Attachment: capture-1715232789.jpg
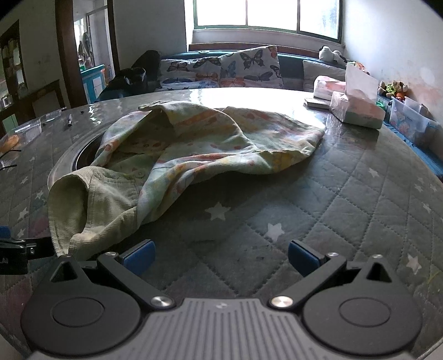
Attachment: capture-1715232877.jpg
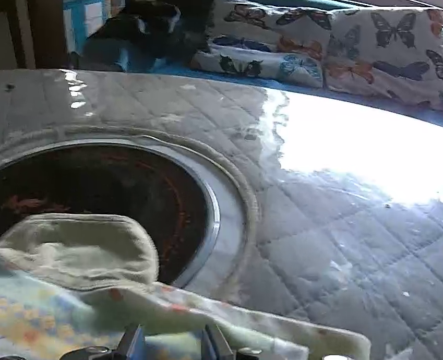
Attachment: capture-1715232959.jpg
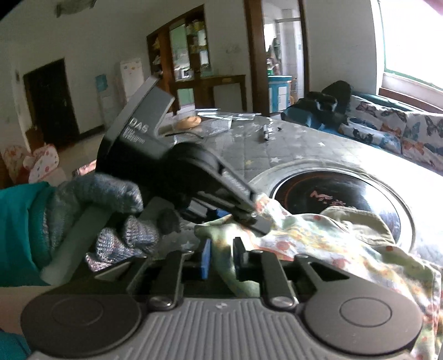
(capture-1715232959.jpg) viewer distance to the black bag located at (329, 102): 52 inches.
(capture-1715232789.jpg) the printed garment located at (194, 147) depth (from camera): 11 inches.
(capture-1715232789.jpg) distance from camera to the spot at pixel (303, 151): 10 inches.
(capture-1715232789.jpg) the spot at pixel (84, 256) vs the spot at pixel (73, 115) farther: The spot at pixel (73, 115).
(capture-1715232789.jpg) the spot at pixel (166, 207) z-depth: 7 inches.
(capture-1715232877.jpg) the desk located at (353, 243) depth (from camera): 10 inches.
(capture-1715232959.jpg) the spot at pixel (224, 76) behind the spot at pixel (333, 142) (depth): 76 inches.
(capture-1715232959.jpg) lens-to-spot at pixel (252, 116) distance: 28 inches.
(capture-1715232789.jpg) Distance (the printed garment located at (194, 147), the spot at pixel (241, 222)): 5 inches.
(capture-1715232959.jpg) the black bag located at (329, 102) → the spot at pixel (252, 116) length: 40 inches.
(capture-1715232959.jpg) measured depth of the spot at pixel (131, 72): 137 inches.
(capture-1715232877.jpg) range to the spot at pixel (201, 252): 10 inches.
